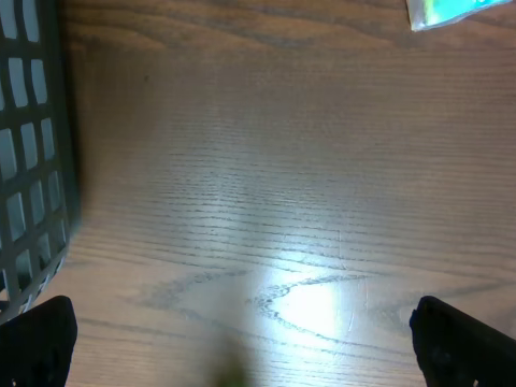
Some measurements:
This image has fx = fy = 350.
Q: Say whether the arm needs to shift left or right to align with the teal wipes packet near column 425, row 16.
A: right
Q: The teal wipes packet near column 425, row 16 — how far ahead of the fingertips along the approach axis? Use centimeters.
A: 16.2
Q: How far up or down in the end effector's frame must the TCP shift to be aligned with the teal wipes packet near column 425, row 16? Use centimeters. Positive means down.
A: -7.7
